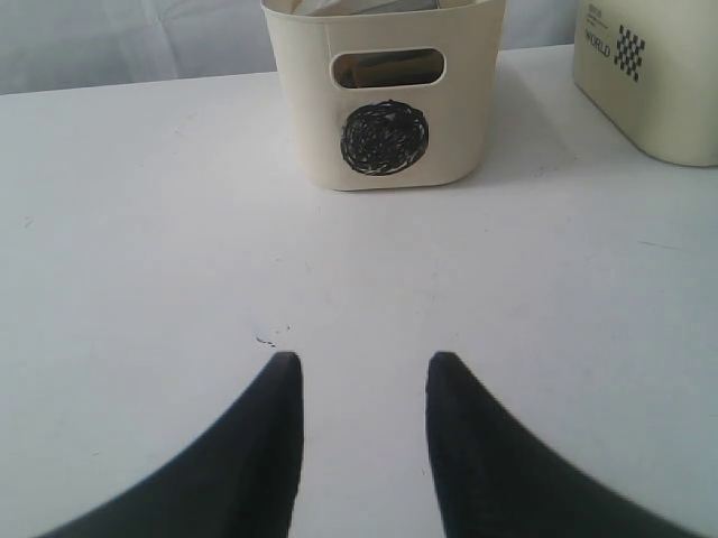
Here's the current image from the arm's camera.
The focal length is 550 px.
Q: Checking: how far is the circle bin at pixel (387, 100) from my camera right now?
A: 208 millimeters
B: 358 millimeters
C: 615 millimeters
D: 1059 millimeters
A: B: 358 millimeters
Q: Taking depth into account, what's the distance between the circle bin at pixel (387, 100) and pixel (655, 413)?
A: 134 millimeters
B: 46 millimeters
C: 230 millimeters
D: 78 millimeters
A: C: 230 millimeters
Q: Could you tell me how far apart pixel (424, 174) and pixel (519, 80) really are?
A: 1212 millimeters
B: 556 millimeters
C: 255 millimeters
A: C: 255 millimeters
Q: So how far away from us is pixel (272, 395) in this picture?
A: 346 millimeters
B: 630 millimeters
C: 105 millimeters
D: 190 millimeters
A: C: 105 millimeters
